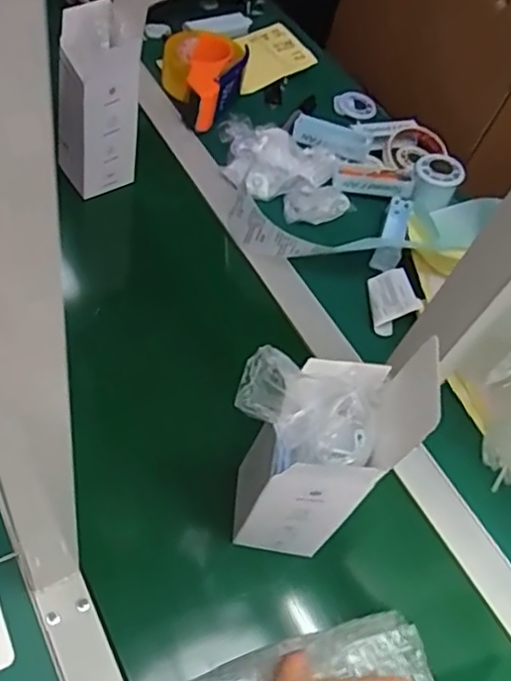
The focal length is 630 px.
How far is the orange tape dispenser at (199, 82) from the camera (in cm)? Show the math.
Endpoints: (203, 31), (203, 133)
True span ≈ 14.1 cm
Span in the image = 133 - 31 = 102 px
Distance from the camera = focal length * true span / span in the image = 630 * 14.1 / 102 = 87.1 cm
